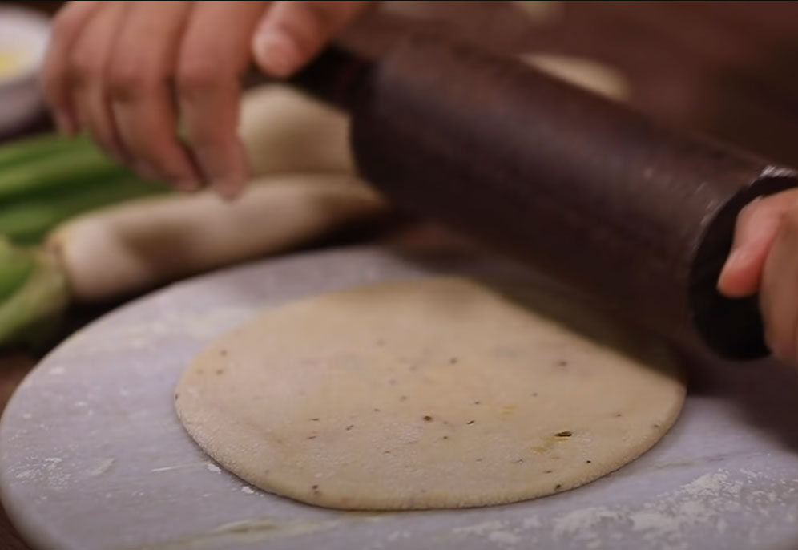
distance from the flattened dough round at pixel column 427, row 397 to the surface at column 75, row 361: 5 inches
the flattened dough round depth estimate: 20 inches
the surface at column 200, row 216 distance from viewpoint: 25 inches
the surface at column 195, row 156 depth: 24 inches
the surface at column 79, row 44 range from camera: 23 inches
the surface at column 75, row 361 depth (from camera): 21 inches
